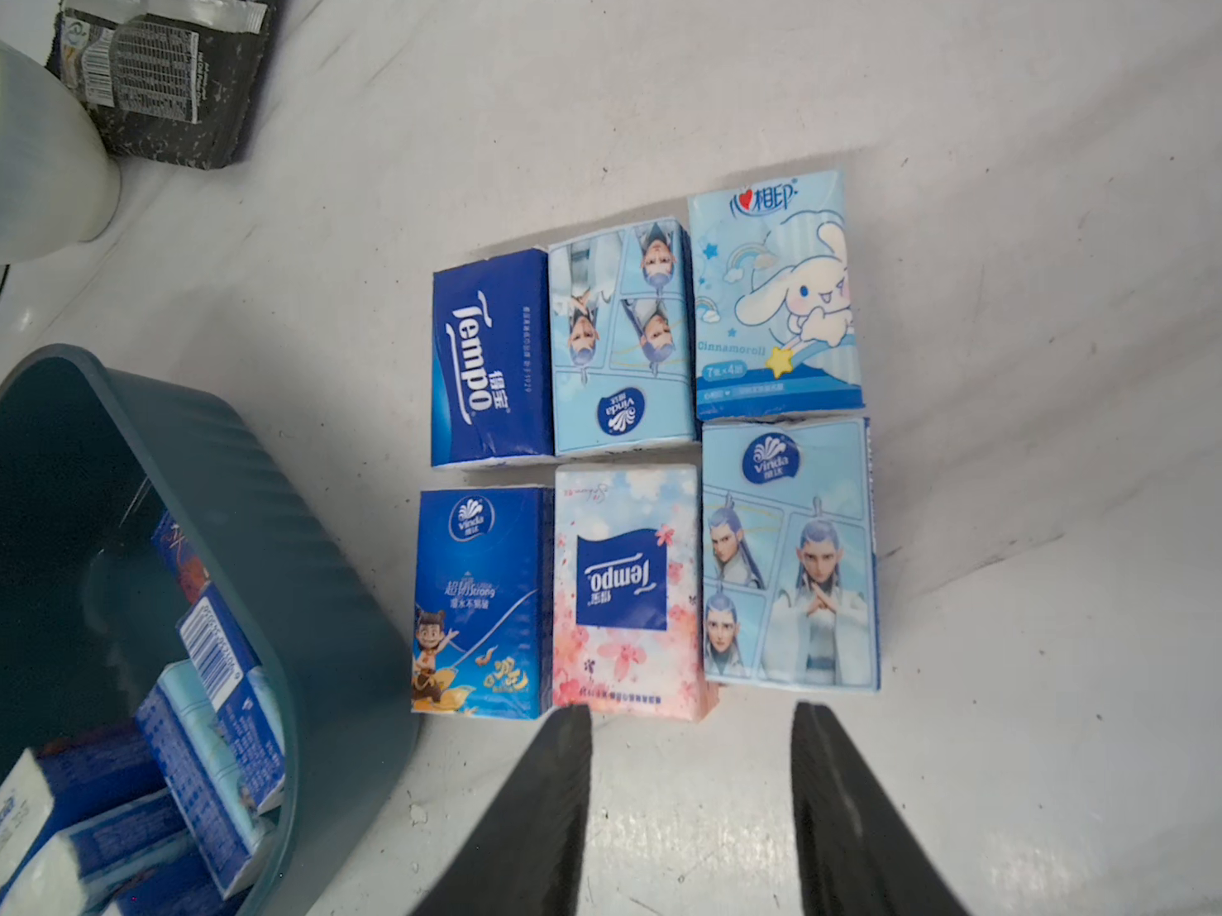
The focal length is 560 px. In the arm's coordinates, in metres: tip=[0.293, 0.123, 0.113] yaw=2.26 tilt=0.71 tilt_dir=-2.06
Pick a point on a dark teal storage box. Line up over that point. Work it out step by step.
Dark teal storage box: at (53, 603)
Where the gripper would land: (767, 652)
Gap right in the picture ≈ -0.368 m
Gap up in the picture ≈ -0.005 m (measured parallel to the ground, though from here the point appears above the landing spot)
Picture right, in the arm's axes = (cos(yaw), sin(yaw)) = (cos(2.26), sin(2.26)) = (-0.636, 0.772)
Picture up, in the arm's axes = (-sin(yaw), cos(yaw)) = (-0.772, -0.636)
Move = gap right × picture right + gap up × picture up = -0.368 × (-0.636, 0.772) + (-0.005) × (-0.772, -0.636) = (0.238, -0.281) m
Target = tip + move = (0.293, 0.123) + (0.238, -0.281) = (0.531, -0.158) m
Length of the move = √(0.238² + (-0.281)²) = 0.368 m
Already lined up (within 0.02 m)? 0.368 ≥ 0.02, so no
